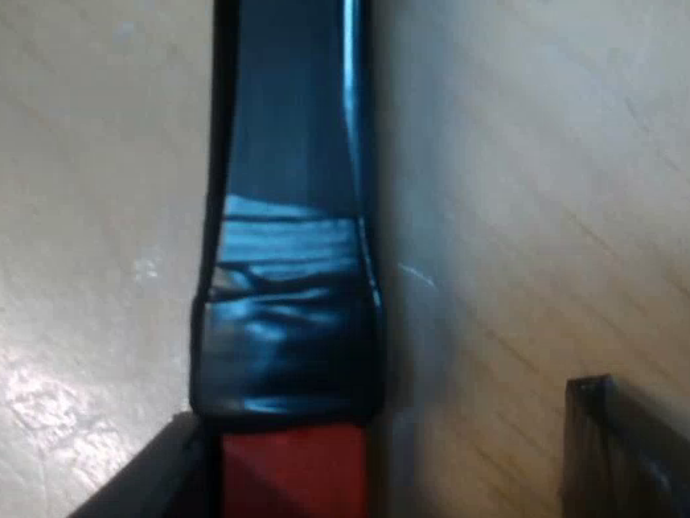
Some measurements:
The distance between the lens and the surface at [350, 406] is 0.11 m.
The distance between the lens and the surface at [606, 271] is 0.12 m.
The distance between the lens and the surface at [461, 221] is 0.13 m.
The distance between the lens and the surface at [42, 484] is 0.12 m.
